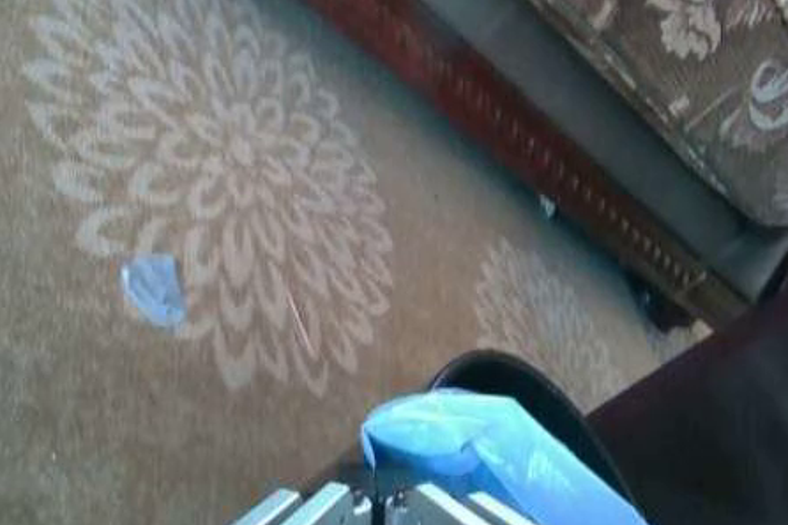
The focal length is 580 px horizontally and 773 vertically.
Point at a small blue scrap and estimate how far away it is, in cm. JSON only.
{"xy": [149, 278], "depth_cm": 50.2}
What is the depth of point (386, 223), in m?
0.77
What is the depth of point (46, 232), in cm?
45.9
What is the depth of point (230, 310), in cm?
54.6
